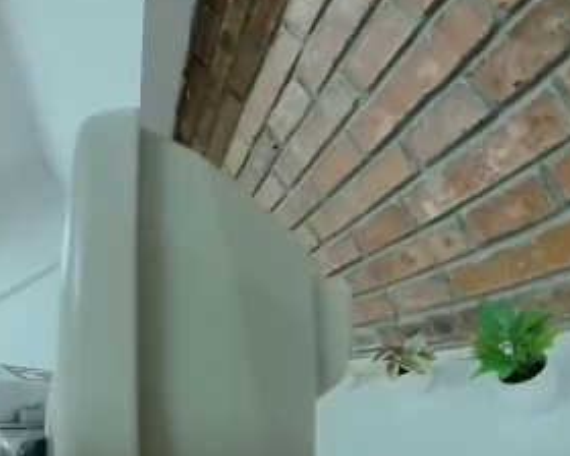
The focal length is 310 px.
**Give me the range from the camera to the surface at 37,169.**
2247 millimeters

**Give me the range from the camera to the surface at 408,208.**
443 millimeters

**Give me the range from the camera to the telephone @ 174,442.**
50 millimeters

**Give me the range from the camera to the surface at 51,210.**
2154 millimeters

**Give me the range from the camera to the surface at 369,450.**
327 millimeters

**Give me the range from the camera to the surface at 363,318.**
587 millimeters

